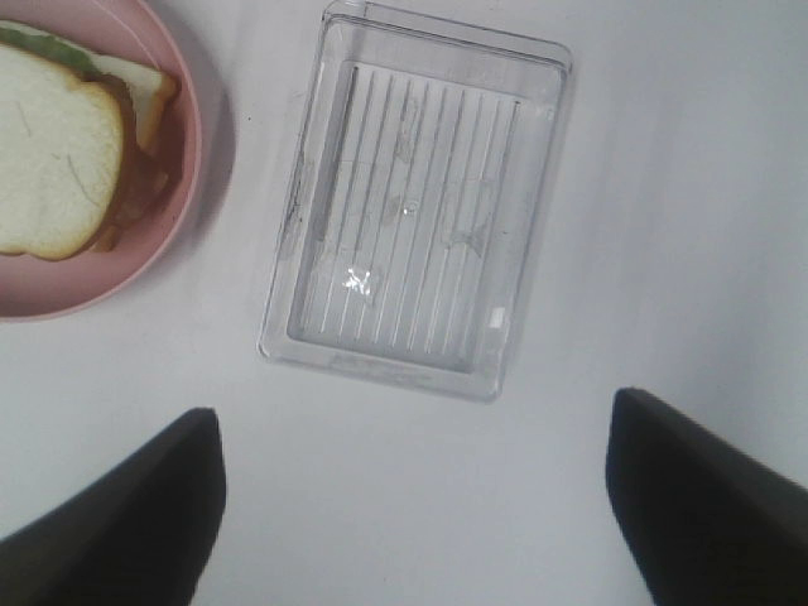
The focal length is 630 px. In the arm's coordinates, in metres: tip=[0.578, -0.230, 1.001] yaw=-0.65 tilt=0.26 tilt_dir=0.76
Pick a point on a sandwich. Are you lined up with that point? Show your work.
Sandwich: at (57, 152)
Where the gripper would land: (374, 284)
Error right in the image ≈ -0.161 m
Error up in the image ≈ 0.071 m
Image right, in the arm's axes = (cos(yaw), sin(yaw)) = (cos(-0.65), sin(-0.65)) = (0.796, -0.605)
Image up, in the arm's axes = (-sin(yaw), cos(yaw)) = (0.605, 0.796)
Move = error right * image right + error up * image up = -0.161 * (0.796, -0.605) + 0.071 * (0.605, 0.796) = (-0.085, 0.154) m
Target = tip + move = (0.578, -0.230) + (-0.085, 0.154) = (0.493, -0.076) m
Distance to move = sqrt((-0.085)^2 + 0.154^2) = 0.176 m
Lined up (within 0.02 m)? 0.176 >= 0.02, so no
